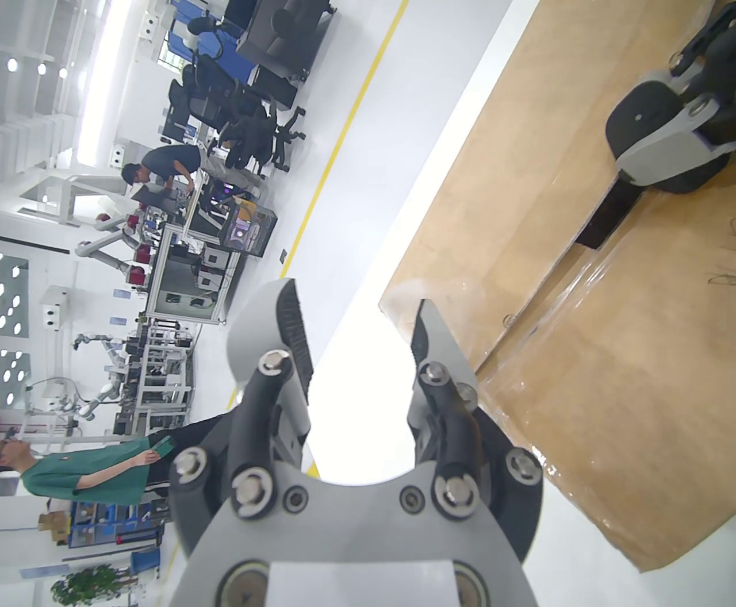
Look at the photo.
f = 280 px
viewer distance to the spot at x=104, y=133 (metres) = 4.081
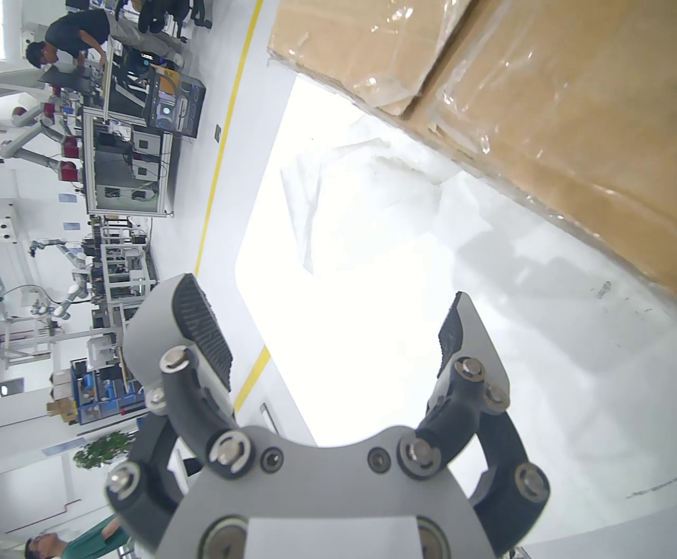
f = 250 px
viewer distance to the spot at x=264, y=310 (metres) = 0.513
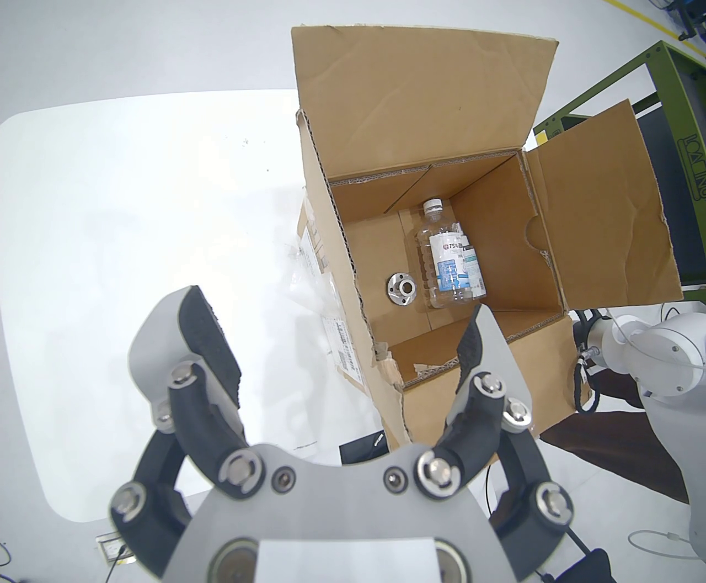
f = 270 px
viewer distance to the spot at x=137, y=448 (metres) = 0.344
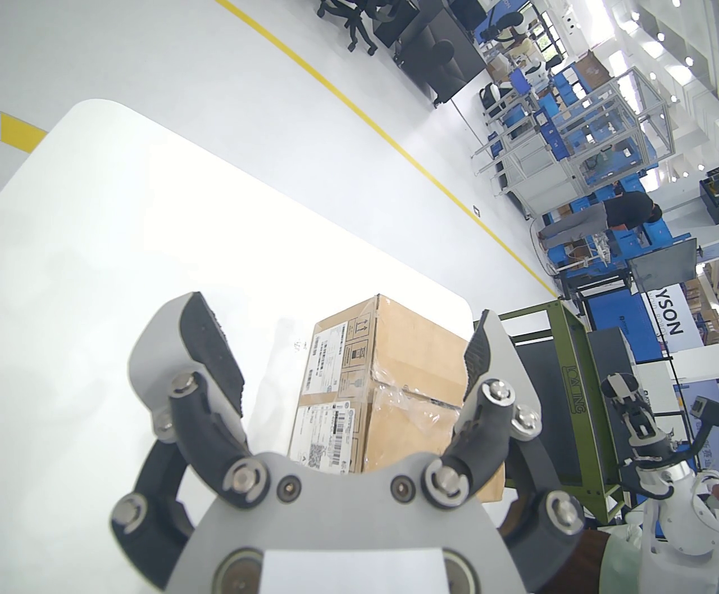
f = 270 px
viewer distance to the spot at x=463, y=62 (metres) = 2.703
